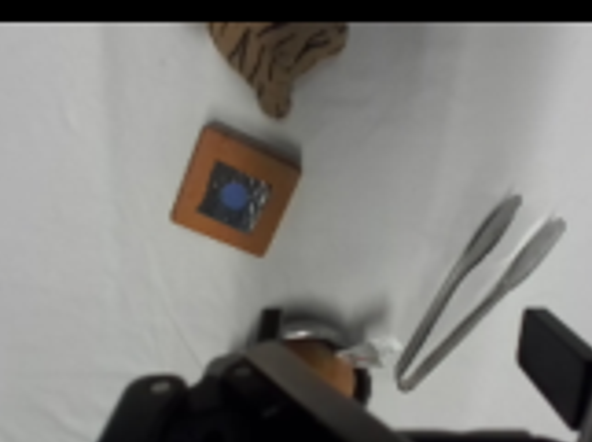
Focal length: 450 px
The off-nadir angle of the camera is 17 deg.
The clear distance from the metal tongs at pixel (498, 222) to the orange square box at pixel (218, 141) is 18.6 cm.
